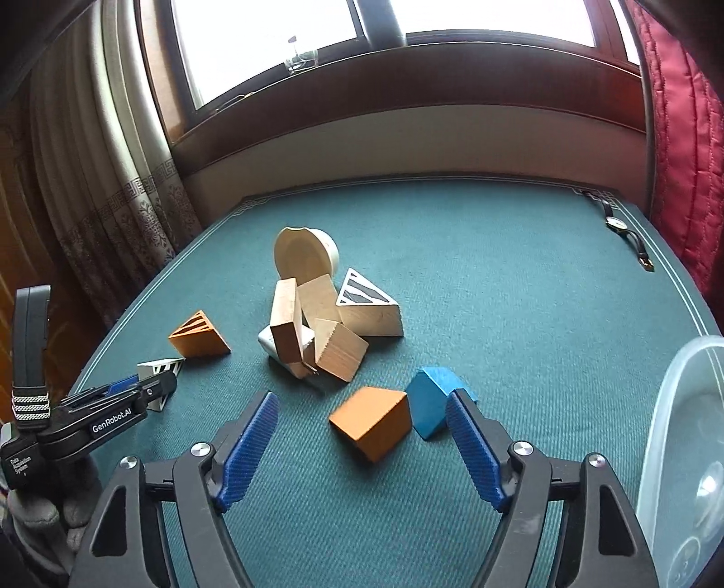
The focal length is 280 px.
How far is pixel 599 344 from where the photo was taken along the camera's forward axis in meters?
0.141

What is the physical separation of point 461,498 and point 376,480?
45 millimetres

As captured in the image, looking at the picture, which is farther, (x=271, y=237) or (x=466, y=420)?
(x=271, y=237)

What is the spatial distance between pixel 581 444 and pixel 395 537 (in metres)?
0.109

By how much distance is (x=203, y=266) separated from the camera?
36.3 centimetres

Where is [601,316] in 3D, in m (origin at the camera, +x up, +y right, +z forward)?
(0.001, 0.181, 0.155)

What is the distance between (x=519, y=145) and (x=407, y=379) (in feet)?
1.378

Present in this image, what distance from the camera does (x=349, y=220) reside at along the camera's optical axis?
1.130 ft

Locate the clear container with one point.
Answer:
(679,430)

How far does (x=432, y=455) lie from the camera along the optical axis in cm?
12.9

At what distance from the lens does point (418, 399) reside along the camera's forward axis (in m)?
0.143

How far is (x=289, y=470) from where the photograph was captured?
13.8 cm

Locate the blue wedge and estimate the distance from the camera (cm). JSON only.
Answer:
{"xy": [437, 407], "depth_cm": 13.4}

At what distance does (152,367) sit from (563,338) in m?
0.317

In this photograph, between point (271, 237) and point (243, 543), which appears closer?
point (243, 543)

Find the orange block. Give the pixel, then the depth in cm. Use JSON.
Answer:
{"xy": [371, 423], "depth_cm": 11.9}

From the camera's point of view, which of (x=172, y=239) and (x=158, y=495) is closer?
(x=158, y=495)

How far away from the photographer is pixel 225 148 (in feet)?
1.612

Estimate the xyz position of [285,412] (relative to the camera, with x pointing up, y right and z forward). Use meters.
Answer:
(-0.060, -0.050, 0.166)

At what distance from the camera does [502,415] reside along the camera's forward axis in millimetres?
133
